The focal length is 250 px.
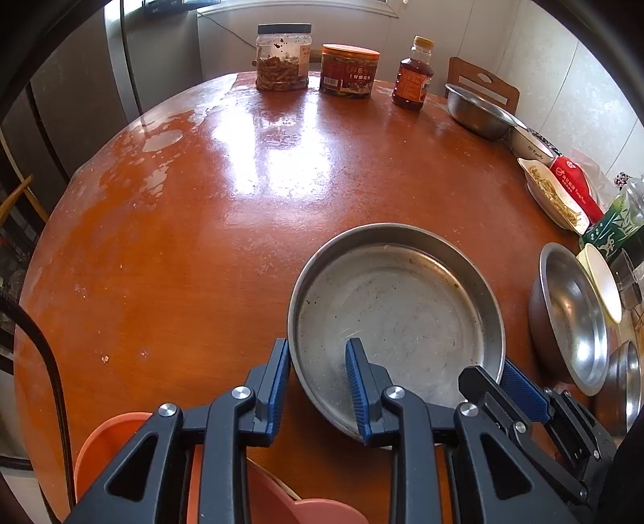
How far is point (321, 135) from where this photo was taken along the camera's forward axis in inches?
10.11

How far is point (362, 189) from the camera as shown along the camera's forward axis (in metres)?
0.211

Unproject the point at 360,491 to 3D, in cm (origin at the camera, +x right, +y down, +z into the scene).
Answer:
(2.3, 11.7, 10.0)

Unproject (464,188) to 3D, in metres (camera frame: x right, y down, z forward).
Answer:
(0.171, -0.110, 0.239)

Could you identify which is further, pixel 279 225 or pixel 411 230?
pixel 279 225

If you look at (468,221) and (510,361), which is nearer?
(510,361)

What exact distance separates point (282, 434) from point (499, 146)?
1.897ft

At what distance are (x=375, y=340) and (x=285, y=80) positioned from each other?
0.437m

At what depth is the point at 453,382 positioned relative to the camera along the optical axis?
0.421 feet

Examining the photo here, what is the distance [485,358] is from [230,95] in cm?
50.8

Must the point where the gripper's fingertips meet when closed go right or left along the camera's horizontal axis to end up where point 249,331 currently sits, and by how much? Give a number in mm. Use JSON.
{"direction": "left", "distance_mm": 41}

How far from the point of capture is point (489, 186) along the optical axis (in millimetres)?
253

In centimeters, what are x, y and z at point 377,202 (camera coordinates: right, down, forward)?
(5.1, -6.9, 20.5)

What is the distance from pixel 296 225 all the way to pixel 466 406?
16.0 centimetres

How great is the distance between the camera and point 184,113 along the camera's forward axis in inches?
11.45

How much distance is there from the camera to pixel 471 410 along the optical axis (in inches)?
2.47

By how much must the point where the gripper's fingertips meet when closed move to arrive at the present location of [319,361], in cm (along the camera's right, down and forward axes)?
(0.1, 0.9, 0.2)

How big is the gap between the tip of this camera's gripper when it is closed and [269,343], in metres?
0.030

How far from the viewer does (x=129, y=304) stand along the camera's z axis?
0.138 m

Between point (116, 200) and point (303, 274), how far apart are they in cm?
23.0

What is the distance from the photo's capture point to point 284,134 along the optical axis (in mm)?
253

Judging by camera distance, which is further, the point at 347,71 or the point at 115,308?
the point at 347,71

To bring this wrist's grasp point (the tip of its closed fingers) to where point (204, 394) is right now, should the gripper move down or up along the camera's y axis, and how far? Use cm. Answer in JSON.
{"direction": "down", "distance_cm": 3.0}

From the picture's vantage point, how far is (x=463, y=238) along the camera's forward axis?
19.6 cm

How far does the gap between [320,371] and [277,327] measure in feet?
0.120

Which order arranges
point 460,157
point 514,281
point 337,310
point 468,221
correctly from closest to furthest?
point 337,310 < point 514,281 < point 468,221 < point 460,157

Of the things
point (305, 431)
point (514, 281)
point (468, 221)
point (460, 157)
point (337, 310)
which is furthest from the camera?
point (460, 157)
